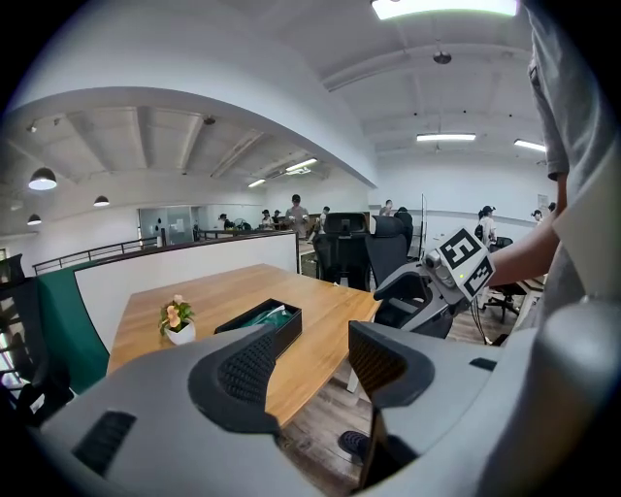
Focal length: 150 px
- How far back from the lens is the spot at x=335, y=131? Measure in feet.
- Looks like 6.8 feet.
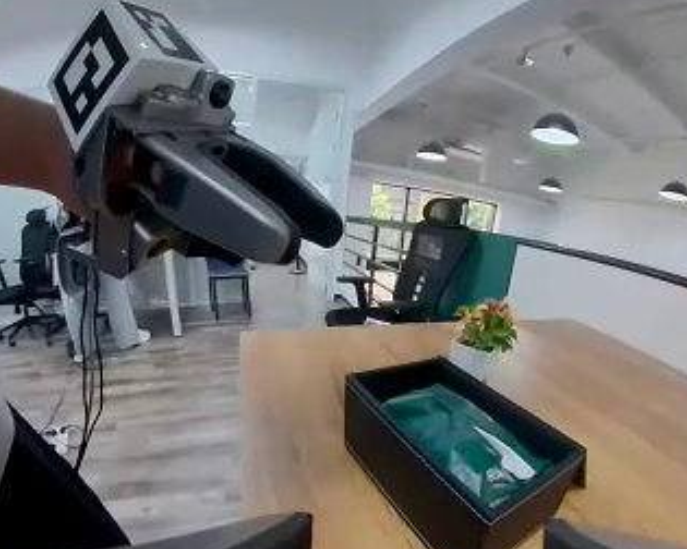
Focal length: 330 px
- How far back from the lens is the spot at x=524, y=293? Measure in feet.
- Looks like 4.0 feet.
